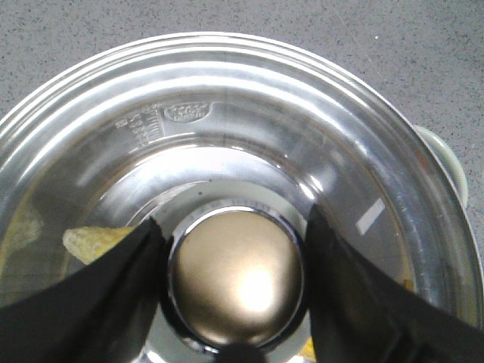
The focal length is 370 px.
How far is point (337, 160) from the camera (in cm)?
21.7
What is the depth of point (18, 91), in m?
0.32
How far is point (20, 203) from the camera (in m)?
0.18
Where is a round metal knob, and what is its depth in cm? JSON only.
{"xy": [235, 276], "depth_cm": 10.4}
